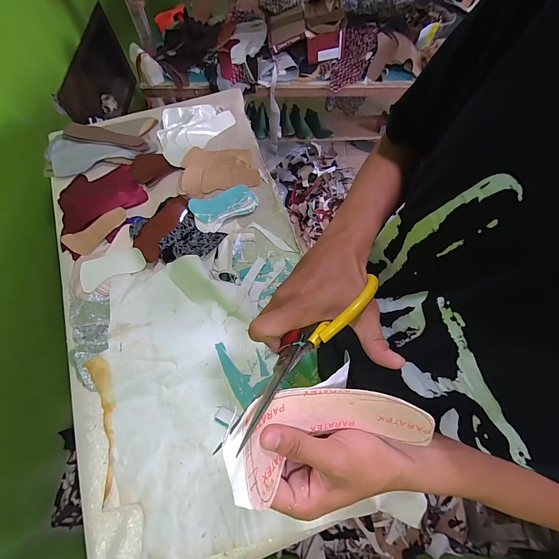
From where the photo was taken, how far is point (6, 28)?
3.462ft

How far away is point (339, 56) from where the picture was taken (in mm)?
1144

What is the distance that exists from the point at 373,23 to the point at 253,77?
1.818 ft

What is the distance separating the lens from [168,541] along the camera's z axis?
53.7 centimetres

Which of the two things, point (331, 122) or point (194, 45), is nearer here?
point (194, 45)

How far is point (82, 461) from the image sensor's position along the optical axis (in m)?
0.61

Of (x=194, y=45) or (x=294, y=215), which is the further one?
(x=294, y=215)

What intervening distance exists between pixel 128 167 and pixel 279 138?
0.94 meters

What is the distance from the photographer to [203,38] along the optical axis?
42.85 inches

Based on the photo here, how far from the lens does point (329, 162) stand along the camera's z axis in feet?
5.86

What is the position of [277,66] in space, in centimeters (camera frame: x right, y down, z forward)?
(-0.9, -83.8, 113.9)

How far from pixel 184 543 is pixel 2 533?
931mm

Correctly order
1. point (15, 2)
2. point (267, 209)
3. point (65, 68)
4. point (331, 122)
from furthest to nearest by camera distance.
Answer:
point (331, 122), point (65, 68), point (15, 2), point (267, 209)

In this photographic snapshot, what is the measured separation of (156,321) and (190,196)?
1.178 feet

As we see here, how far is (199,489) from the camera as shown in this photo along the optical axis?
0.57 m

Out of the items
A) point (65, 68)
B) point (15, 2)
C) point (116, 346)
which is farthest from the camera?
point (65, 68)

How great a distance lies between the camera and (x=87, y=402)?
632 mm

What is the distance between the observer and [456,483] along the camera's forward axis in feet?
0.82

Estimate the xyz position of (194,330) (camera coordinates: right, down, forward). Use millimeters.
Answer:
(-197, 119, 670)

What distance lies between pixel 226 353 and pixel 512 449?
534mm

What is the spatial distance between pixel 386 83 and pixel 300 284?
128.0 centimetres

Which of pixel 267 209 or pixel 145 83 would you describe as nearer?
pixel 267 209

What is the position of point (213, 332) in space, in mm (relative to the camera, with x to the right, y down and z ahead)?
(-155, 123, 676)
